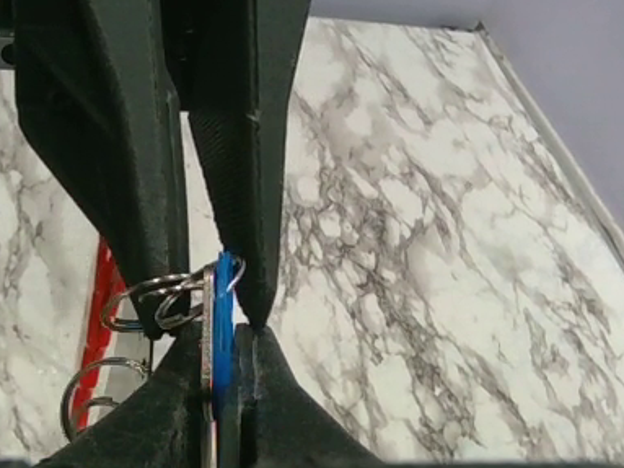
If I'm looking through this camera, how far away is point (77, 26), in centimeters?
That's 14.4 centimeters.
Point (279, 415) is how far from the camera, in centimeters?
It's roughly 9.3 centimeters from the lens.
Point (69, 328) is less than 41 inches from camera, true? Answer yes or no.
yes
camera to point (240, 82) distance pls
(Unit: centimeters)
Depth: 13.5 centimeters.
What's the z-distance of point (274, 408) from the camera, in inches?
3.8 inches or so.
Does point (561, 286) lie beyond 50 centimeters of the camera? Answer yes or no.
yes
